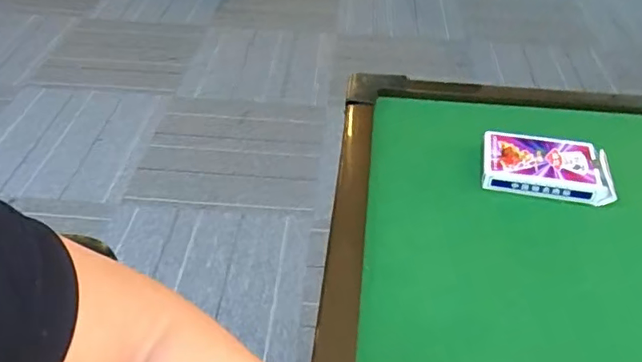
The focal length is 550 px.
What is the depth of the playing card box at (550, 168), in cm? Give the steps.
Edges: (483, 158), (612, 178)
Physical size ≈ 11.0 cm
Size in pixels = √((612 − 483)² + (178 − 158)²) = 131 px
Depth = focal length × physical size / size in pixels = 550 × 11.0 / 131 = 46.2 cm
